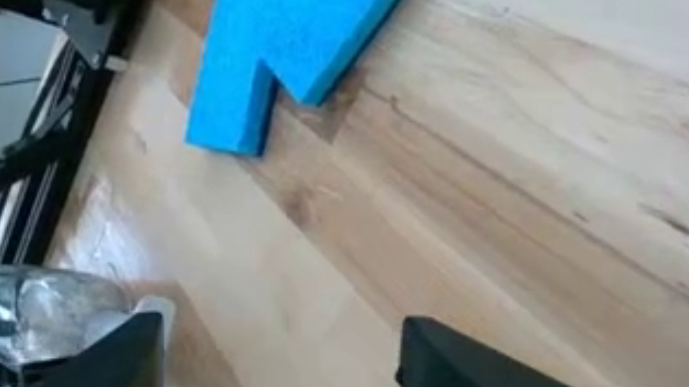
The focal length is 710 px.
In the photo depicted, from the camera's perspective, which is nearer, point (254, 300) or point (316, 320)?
point (316, 320)

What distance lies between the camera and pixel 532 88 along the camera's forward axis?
27.9 cm

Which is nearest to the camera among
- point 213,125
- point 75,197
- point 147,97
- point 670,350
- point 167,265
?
point 670,350

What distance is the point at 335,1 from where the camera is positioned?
1.124 feet

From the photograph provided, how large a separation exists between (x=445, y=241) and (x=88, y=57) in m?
0.383

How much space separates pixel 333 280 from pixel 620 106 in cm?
14.3

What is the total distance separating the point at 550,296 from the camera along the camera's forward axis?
10.11 inches

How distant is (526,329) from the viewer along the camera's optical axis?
261 mm

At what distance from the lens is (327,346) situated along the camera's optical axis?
0.331 m

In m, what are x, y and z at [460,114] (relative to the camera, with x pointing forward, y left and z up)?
(0.301, -0.045, 0.031)

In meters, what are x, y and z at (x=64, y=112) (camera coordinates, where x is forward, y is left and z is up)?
(0.572, 0.236, 0.069)

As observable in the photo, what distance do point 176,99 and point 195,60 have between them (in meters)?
0.031

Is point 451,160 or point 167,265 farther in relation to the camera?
point 167,265

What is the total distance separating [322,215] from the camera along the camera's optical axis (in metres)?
0.350

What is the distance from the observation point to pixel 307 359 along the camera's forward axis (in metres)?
0.337

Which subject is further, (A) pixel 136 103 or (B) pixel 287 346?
(A) pixel 136 103

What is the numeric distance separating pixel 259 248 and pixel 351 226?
0.234 ft

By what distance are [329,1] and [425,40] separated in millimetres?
54

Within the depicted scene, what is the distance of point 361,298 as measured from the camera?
321mm

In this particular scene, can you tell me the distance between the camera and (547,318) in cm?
25.6

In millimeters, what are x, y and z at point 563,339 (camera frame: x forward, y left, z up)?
(250, -71, -49)

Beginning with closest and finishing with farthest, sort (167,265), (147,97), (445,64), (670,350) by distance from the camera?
1. (670,350)
2. (445,64)
3. (167,265)
4. (147,97)

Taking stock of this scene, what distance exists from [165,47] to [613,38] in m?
0.344
